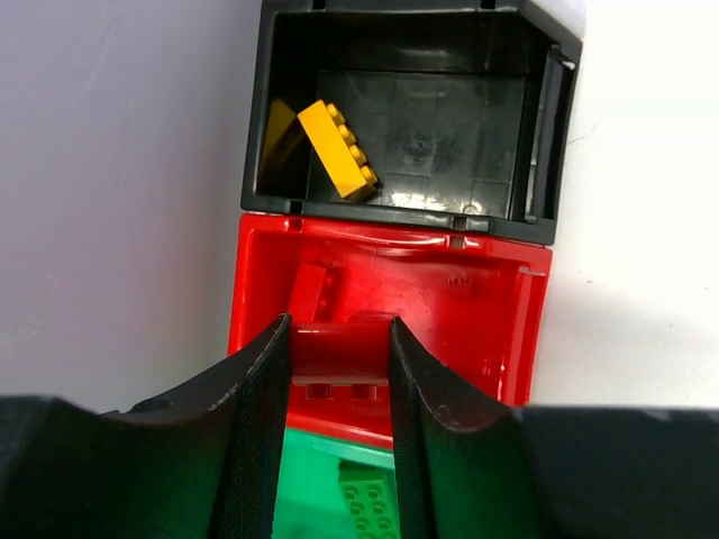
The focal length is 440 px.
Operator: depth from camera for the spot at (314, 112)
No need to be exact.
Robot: About 29 cm.
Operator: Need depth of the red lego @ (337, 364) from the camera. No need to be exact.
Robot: About 14 cm.
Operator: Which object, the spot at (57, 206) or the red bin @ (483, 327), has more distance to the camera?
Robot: The red bin @ (483, 327).
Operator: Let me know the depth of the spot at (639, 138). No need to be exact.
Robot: About 27 cm.
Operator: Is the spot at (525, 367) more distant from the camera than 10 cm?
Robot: Yes.
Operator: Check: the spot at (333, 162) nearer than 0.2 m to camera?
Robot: No.
